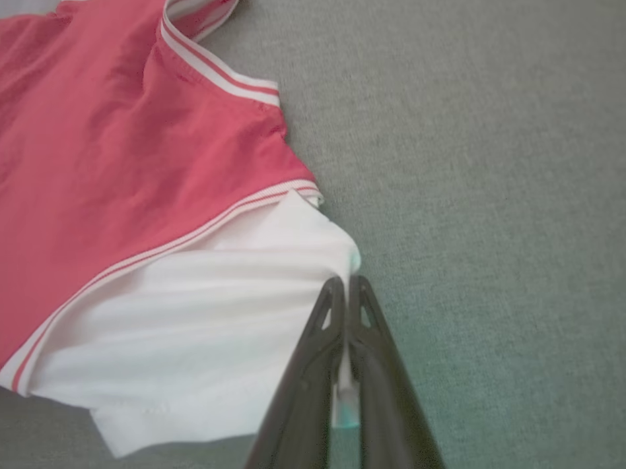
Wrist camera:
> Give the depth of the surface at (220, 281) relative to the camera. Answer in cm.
Roughly 15.2 centimetres from the viewpoint.
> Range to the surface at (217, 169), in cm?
The depth is 19.0 centimetres.
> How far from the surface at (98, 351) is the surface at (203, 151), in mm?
Roughly 119 millimetres in a straight line.
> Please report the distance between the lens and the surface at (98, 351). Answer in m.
About 0.158 metres.
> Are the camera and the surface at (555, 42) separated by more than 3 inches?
yes
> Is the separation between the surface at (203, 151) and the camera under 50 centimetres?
yes
